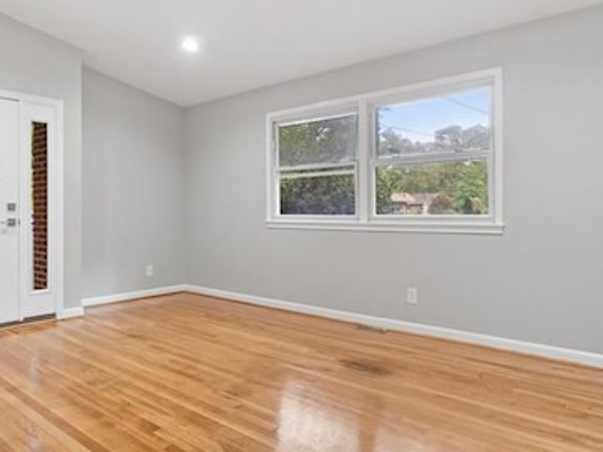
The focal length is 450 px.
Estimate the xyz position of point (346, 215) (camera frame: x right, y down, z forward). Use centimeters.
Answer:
(44, -12, 470)

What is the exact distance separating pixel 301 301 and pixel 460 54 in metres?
2.86

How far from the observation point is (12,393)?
2.59 metres

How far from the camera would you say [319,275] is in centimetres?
481

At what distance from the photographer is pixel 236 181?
5541 mm

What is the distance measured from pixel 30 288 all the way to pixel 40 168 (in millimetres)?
1207

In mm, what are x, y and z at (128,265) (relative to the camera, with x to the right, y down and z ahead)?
(-2182, 483, 5425)

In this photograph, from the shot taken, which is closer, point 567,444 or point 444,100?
point 567,444

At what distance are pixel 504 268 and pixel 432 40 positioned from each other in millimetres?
1991

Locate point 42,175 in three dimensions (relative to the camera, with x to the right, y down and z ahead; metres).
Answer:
(-2.65, -0.52, 4.30)

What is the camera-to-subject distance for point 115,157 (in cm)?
524

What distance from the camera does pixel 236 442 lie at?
2.13 m

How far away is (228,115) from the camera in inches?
221

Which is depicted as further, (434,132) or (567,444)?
(434,132)

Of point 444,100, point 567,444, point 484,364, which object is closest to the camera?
point 567,444

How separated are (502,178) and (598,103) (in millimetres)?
789

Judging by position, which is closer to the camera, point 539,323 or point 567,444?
point 567,444

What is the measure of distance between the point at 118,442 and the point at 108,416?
0.32m

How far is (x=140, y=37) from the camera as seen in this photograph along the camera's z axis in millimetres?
4211

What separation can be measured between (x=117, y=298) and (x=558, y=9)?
5142 mm

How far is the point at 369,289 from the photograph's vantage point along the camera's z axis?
175 inches

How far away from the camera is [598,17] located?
3.28 m

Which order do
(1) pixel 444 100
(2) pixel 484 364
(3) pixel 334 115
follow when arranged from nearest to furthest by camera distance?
(2) pixel 484 364 → (1) pixel 444 100 → (3) pixel 334 115
